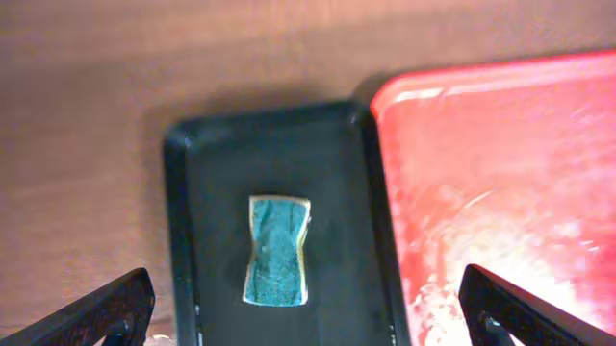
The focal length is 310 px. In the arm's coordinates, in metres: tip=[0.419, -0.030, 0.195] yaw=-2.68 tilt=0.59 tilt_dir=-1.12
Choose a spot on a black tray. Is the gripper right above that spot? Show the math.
Black tray: pixel (217, 192)
Where the gripper would land: (306, 238)
Gap right in the image ≈ -0.086 m
Gap up in the image ≈ 0.043 m
Image right, in the arm's axes = (cos(yaw), sin(yaw)) = (cos(-2.68), sin(-2.68)) = (-0.895, -0.445)
Image up, in the arm's axes = (-sin(yaw), cos(yaw)) = (0.445, -0.895)
Move = gap right · image right + gap up · image up = -0.086 · (-0.895, -0.445) + 0.043 · (0.445, -0.895) = (0.096, 0.000) m
Target = tip + move = (0.419, -0.030) + (0.096, 0.000) = (0.515, -0.030) m
Length of the move = √(0.096² + 0.000²) = 0.096 m
Lined up (within 0.02 m)? 0.096 ≥ 0.02, so no
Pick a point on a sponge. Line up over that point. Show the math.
Sponge: pixel (279, 251)
Where the gripper would land: (306, 238)
Gap right in the image ≈ -0.022 m
Gap up in the image ≈ -0.009 m
Image right, in the arm's axes = (cos(yaw), sin(yaw)) = (cos(-2.68), sin(-2.68)) = (-0.895, -0.445)
Image up, in the arm's axes = (-sin(yaw), cos(yaw)) = (0.445, -0.895)
Move = gap right · image right + gap up · image up = -0.022 · (-0.895, -0.445) + (-0.009) · (0.445, -0.895) = (0.016, 0.018) m
Target = tip + move = (0.419, -0.030) + (0.016, 0.018) = (0.435, -0.012) m
Length of the move = √(0.016² + 0.018²) = 0.024 m
Lined up before moving (within 0.02 m)? 0.024 ≥ 0.02, so no
